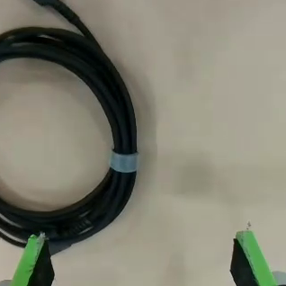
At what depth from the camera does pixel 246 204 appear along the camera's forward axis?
209mm

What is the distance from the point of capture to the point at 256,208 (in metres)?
0.209

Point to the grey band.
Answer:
(123, 161)

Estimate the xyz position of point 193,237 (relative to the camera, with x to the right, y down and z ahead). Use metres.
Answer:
(0.035, 0.065, 0.218)

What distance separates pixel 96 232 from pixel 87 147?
2.23 inches

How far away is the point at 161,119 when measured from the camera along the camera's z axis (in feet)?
0.662

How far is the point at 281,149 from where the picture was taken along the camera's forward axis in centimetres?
19.8

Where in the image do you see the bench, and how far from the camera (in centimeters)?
[233,70], 19.1 centimeters

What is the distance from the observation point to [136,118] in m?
0.203

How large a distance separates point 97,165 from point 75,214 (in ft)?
0.122

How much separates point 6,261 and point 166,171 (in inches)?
6.08

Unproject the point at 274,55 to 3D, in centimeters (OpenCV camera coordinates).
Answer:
(8.1, -5.5, 18.6)

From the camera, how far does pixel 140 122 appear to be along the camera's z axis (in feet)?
0.667

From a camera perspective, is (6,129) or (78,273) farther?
(78,273)

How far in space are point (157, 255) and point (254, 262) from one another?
0.120m

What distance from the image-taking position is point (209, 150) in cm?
20.3

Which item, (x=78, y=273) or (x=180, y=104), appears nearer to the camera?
(x=180, y=104)

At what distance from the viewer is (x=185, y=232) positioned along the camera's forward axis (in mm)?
218
